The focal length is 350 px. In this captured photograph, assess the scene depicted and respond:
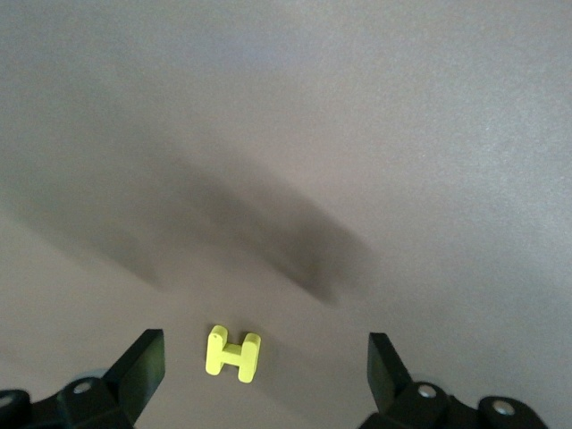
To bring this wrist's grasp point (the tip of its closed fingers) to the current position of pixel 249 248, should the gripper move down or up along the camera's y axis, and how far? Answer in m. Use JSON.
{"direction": "up", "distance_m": 0.047}

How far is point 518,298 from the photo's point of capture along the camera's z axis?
173mm

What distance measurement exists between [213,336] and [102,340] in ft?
0.26

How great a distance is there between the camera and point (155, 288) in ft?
0.66

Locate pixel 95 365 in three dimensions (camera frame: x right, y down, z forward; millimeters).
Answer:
(-130, 99, 231)

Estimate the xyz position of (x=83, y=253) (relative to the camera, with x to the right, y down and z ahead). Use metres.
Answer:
(-0.119, 0.020, 0.200)

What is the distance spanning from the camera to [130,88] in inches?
6.38

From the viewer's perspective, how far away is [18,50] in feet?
0.54

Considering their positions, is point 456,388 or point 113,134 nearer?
point 113,134

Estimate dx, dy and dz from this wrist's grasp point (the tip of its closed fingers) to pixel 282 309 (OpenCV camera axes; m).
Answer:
(0.007, -0.011, 0.030)

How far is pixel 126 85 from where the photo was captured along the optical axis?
0.530ft

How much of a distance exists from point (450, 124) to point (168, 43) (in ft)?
0.42

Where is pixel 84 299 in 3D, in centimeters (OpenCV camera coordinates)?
(-12.6, 5.0, 21.2)

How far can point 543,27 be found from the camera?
0.13 m

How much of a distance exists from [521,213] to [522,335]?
69mm

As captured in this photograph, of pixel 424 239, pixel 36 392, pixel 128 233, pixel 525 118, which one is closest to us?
pixel 525 118

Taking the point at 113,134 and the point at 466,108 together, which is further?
the point at 113,134

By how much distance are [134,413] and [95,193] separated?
0.12 meters

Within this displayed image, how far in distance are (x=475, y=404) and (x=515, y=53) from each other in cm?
18.6

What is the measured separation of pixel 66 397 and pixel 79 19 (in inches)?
6.08

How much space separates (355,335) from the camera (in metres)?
0.19

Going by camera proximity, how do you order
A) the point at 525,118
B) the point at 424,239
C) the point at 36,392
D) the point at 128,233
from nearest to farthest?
1. the point at 525,118
2. the point at 424,239
3. the point at 128,233
4. the point at 36,392

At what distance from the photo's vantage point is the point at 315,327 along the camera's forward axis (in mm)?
196

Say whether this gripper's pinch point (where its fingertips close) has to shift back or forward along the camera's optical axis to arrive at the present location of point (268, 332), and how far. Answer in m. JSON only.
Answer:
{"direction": "forward", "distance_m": 0.037}

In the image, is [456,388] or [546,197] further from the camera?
[456,388]

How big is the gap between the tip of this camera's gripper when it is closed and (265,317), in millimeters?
34

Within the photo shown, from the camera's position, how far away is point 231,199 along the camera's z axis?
0.574 ft
